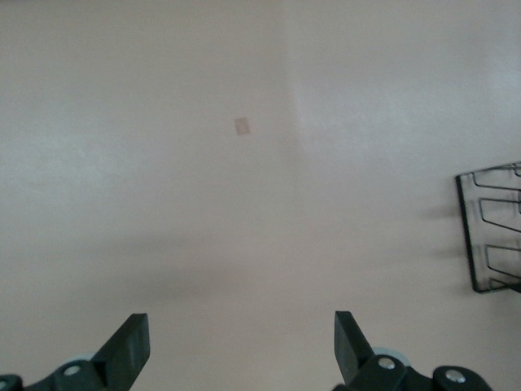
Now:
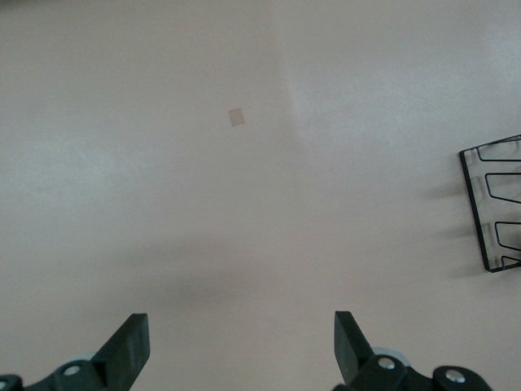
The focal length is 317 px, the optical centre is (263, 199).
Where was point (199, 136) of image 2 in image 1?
[203, 142]
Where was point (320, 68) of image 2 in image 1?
[328, 84]
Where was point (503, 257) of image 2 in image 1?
[491, 280]
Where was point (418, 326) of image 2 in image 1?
[406, 342]
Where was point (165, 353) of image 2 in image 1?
[154, 360]
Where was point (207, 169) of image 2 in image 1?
[210, 176]
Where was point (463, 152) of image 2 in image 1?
[460, 176]
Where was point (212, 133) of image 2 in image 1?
[216, 141]
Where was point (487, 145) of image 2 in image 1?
[482, 171]
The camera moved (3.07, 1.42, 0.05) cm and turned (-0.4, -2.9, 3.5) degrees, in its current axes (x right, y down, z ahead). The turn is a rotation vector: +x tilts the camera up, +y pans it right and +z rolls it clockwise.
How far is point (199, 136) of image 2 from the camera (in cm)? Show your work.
Match in image 1: (203, 142)
Lens distortion: small
Corrected for the turn = (203, 142) rotated by (0.4, 2.9, -3.5) degrees = (216, 143)
Disparity in x = 216 - 199 = 17 px
Pixels from centre = 216 - 263 = -47 px
Depth = (focal length * move right - pixels from centre * move ahead) / disparity = (317 * 3.07 - (-47) * 0.05) / 17 = (973.19 - (-2.35)) / 17 = 975.54 / 17 = 57.4 cm
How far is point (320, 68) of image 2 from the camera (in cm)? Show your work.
Match in image 1: (328, 84)
Lens distortion: small
Corrected for the turn = (328, 84) rotated by (0.4, 2.9, -3.5) degrees = (338, 76)
Disparity in x = 338 - 320 = 18 px
Pixels from centre = 338 - 263 = 75 px
Depth = (focal length * move right - pixels from centre * move ahead) / disparity = (317 * 3.07 - 75 * 0.05) / 18 = (973.19 - 3.75) / 18 = 969.44 / 18 = 53.9 cm
